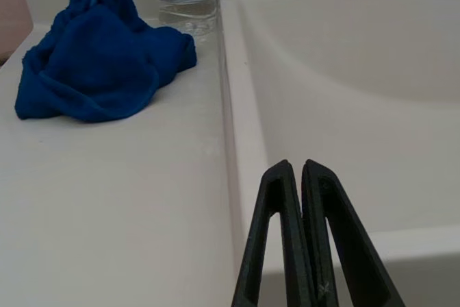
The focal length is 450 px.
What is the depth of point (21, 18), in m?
0.531
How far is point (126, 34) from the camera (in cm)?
35.1
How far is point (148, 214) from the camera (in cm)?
26.9
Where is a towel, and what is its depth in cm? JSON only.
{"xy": [99, 60], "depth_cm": 34.9}
